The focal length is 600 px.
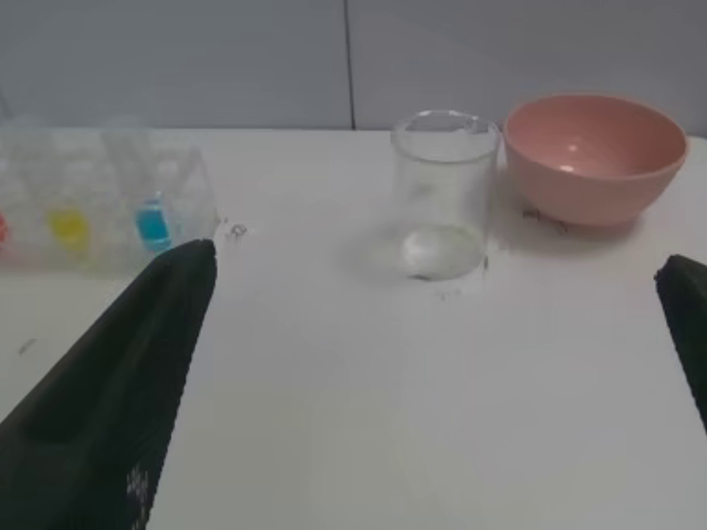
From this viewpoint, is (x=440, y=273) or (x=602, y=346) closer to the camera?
(x=602, y=346)

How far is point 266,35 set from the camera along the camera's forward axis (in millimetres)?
616

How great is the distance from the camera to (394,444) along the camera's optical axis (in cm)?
35.6

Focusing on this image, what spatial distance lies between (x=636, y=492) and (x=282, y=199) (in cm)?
38.4

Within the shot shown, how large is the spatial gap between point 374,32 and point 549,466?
44.5cm

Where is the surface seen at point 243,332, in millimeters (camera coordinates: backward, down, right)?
(-438, 49, -79)

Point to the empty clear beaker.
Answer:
[444,190]

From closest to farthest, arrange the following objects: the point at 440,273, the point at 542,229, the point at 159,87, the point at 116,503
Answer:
the point at 116,503 → the point at 440,273 → the point at 542,229 → the point at 159,87

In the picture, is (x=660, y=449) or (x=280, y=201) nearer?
(x=660, y=449)

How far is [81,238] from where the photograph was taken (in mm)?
501

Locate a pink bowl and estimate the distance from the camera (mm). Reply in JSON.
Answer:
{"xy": [595, 155], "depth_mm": 549}

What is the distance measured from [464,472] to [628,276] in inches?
8.72

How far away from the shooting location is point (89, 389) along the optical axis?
8.4 centimetres

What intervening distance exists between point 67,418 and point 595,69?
2.041 feet

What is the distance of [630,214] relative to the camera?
46.9cm

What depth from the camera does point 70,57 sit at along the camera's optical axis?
2.161ft

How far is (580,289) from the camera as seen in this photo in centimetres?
44.8

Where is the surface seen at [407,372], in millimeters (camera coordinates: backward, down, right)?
(-399, 73, 37)

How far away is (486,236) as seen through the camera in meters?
0.50
